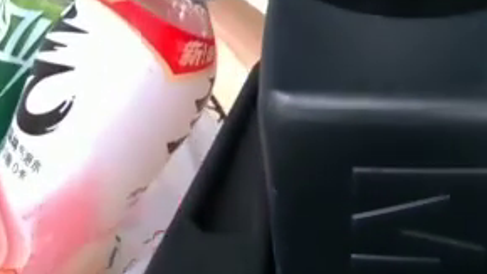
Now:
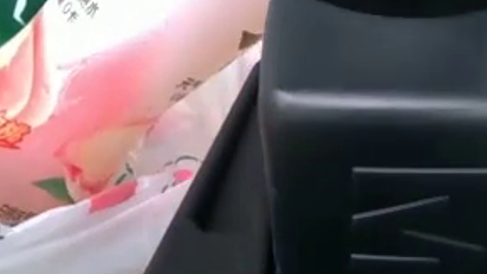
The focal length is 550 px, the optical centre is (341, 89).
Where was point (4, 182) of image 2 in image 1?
out of view
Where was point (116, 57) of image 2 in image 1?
[69, 197]
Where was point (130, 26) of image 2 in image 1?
[71, 170]
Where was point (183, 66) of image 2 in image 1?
[127, 184]
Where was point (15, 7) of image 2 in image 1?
out of view
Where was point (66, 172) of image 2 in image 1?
out of view
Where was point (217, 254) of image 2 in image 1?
on the gripper
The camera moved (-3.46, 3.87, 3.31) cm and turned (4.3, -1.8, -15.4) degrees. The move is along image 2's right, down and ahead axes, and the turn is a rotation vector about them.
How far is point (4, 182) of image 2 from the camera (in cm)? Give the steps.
Same point in image 1: out of view, so can't triangulate
Estimated depth: about 18.6 cm
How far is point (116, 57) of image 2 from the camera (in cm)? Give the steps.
Same point in image 1: (69, 197)
Lens distortion: small
With the camera's turn undone = (69, 197) rotated by (-4.3, 1.8, 15.4) degrees = (63, 164)
Parallax in y = 164 - 57 = 107 px
Pixels from centre = 164 - 89 = 75 px
Depth = (focal length * move down - pixels from centre * move ahead) / parallax = (550 * 3.87 - 75 * 3.31) / 107 = (2128.5 - 248.25) / 107 = 1880.25 / 107 = 17.6 cm
